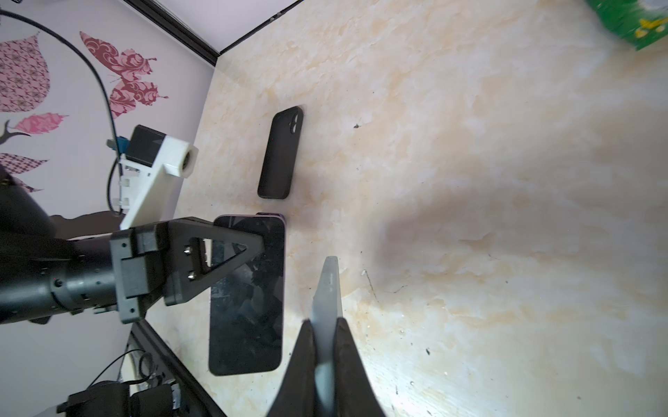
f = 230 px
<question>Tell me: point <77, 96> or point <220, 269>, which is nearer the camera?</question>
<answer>point <220, 269></answer>
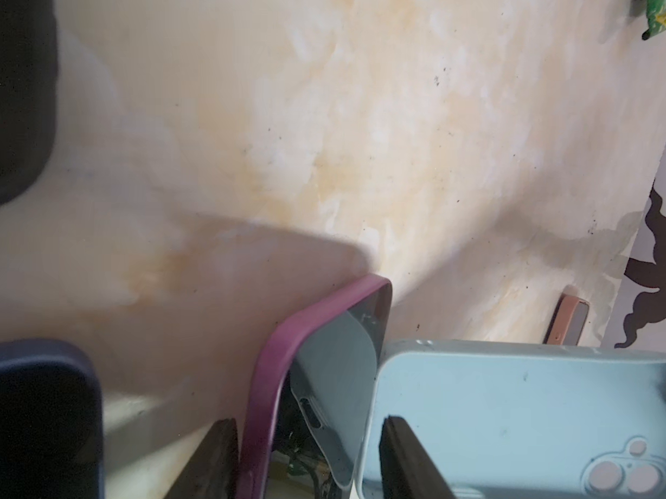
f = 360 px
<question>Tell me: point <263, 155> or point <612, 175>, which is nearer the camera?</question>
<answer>point <263, 155></answer>
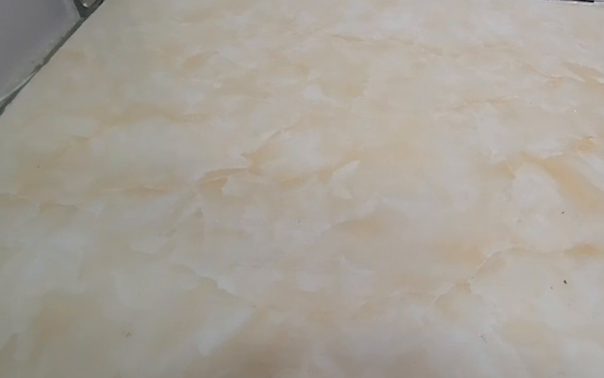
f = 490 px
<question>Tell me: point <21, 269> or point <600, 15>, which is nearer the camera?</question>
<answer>point <21, 269></answer>
